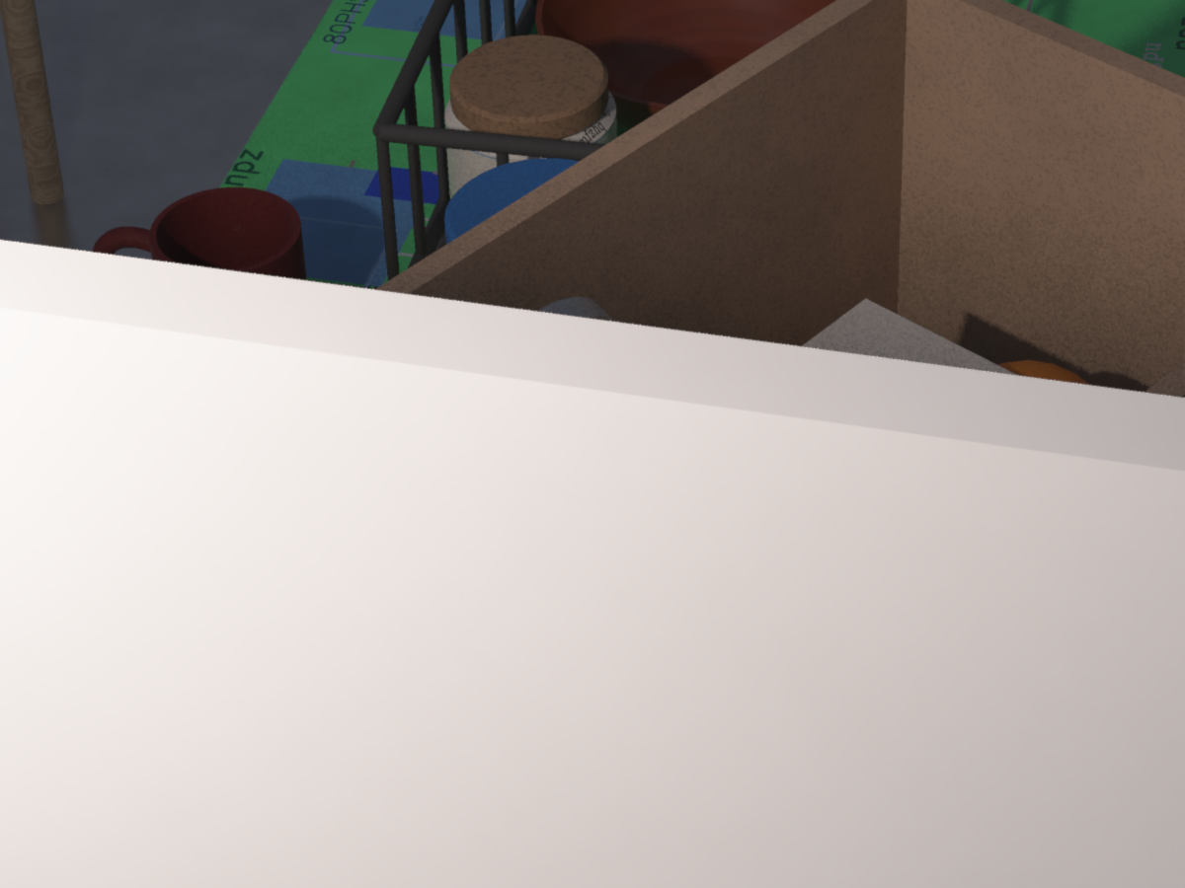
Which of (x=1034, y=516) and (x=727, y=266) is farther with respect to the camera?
(x=727, y=266)

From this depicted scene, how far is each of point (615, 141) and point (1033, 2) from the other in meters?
0.55

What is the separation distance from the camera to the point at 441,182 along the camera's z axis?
166.3cm

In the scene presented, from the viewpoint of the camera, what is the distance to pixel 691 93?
135.4 cm

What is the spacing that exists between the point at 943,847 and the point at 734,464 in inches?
3.76

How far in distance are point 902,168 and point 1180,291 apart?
14.5cm

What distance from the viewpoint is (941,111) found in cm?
144.2

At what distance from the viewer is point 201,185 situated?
283.9 cm

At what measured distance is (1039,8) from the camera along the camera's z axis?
180.9 cm

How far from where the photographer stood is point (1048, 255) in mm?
1439

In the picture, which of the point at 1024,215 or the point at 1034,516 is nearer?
the point at 1034,516

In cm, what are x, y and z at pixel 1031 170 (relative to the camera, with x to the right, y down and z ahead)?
(18.2, -11.4, 142.1)

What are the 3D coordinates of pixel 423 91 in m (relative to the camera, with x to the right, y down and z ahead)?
(-0.087, -0.182, 1.765)

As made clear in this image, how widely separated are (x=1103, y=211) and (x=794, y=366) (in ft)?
2.70

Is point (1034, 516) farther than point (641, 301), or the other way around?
point (641, 301)

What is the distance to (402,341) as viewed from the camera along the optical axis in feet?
2.01

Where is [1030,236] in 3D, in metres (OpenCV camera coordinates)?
(0.184, -0.087, 1.441)

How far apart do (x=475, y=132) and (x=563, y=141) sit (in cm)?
4.0

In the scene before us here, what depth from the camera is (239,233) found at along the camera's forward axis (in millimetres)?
1577

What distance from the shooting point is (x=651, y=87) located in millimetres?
1754

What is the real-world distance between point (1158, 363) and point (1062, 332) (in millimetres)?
50
